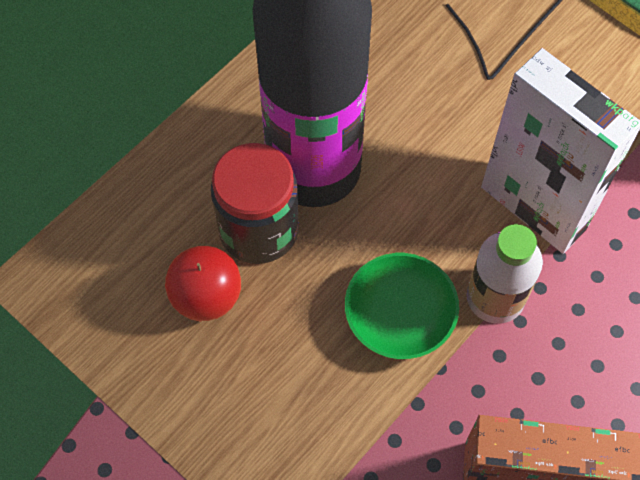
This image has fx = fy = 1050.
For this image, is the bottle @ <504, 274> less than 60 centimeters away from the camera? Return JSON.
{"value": false}
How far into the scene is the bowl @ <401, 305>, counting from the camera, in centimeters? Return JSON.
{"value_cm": 91.9}
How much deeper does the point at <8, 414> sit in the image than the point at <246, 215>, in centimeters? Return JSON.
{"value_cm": 77.6}
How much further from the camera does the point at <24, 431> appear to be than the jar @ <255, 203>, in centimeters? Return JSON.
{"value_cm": 76.5}
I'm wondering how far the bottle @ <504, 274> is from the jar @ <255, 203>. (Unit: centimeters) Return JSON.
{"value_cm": 20.8}
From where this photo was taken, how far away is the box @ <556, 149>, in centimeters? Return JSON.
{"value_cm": 83.4}
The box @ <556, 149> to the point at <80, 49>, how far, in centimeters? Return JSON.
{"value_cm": 128.4}
